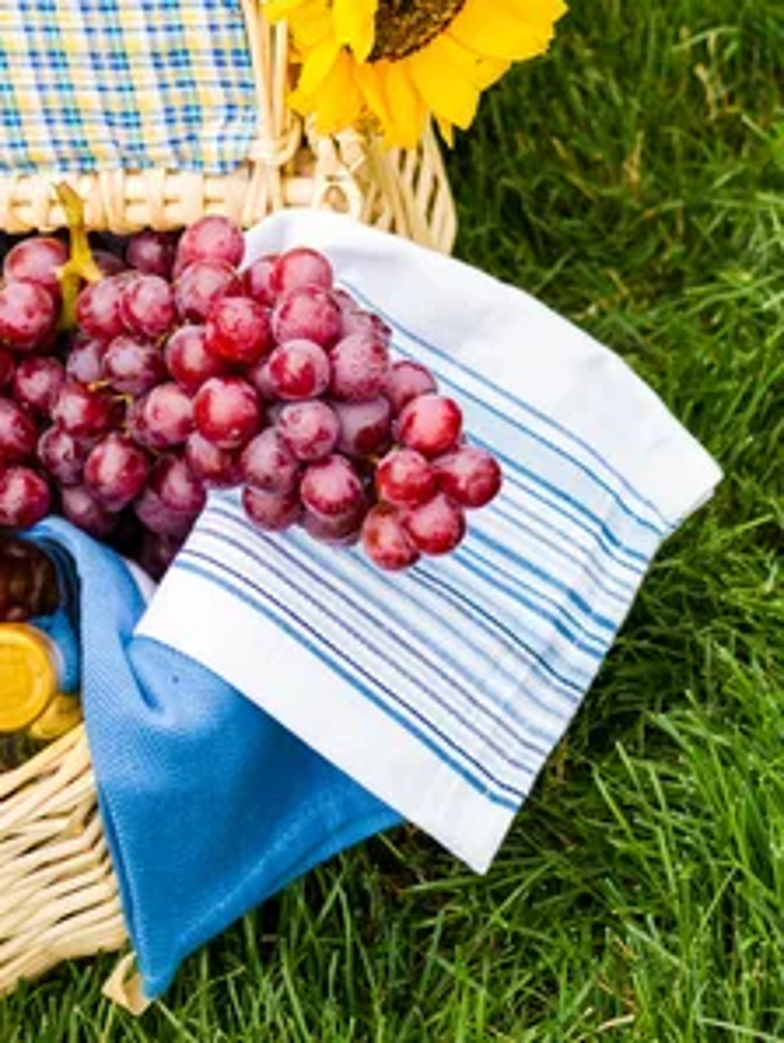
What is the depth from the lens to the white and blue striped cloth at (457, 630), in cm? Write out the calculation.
Edges: (250, 230), (706, 504)
Physical size across the line of sight ~ 16.8 cm
Size in the image = sqrt((706 - 250)**2 + (504 - 230)**2) = 532 px
Focal length ~ 4890 px
Depth = focal length * physical size / size in the image = 4890 * 16.8 / 532 = 154.4 cm
